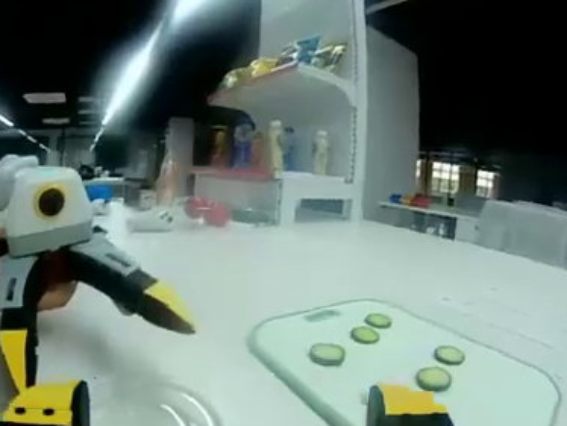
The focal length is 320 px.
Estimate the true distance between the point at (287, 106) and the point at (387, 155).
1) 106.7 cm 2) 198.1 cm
2)
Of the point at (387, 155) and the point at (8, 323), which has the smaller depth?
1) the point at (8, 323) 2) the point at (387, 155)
1)
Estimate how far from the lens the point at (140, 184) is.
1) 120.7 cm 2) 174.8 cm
1)
